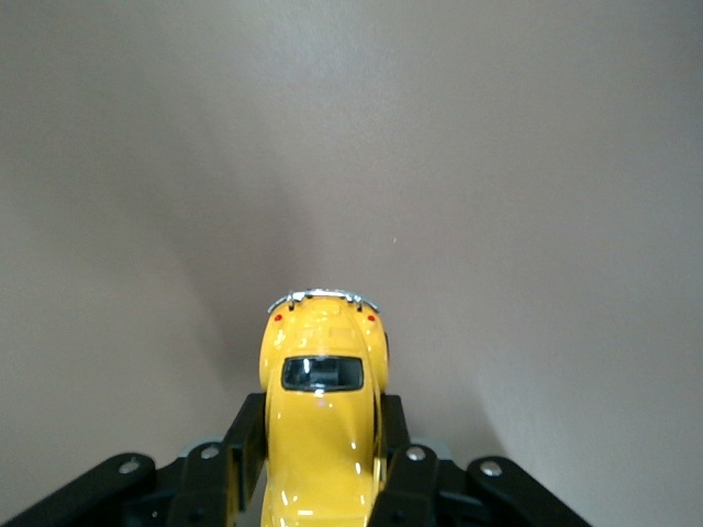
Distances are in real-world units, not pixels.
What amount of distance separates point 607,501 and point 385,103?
0.915 ft

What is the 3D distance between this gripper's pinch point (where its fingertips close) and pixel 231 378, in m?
0.10

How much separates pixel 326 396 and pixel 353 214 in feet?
0.40

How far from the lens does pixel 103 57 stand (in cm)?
22.5

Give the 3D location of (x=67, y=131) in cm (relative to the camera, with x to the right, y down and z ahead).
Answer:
(-15.5, -7.3, 22.8)

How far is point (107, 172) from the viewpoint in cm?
23.1

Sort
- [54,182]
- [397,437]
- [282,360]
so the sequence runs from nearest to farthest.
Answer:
[397,437], [282,360], [54,182]

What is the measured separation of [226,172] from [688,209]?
0.27m

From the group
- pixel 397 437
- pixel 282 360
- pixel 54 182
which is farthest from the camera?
pixel 54 182

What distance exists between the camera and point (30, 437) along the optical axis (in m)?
0.24

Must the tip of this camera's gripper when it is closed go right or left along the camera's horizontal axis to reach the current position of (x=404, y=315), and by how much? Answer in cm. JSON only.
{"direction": "right", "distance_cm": 4.0}

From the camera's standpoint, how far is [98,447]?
0.24m

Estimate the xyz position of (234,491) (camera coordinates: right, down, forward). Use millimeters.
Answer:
(-33, 61, 115)

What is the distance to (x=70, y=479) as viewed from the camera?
0.803 feet

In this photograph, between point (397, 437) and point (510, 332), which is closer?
point (397, 437)

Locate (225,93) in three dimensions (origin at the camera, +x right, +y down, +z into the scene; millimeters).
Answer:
(-70, -93, 230)

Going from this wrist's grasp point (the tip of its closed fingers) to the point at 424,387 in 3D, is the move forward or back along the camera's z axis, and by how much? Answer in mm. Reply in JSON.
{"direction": "forward", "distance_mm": 88}

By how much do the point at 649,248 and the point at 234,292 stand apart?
24.5 cm

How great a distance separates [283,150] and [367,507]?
0.582ft

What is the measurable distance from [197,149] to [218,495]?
0.620ft

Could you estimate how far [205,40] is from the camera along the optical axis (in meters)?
0.23

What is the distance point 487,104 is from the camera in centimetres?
23.8

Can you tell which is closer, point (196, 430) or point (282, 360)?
point (282, 360)

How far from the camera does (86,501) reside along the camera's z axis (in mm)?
96

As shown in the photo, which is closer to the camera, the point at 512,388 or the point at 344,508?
the point at 344,508

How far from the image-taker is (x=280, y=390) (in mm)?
144

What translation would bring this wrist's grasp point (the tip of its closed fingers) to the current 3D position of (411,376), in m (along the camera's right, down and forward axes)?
(0.044, 0.006, 0.087)
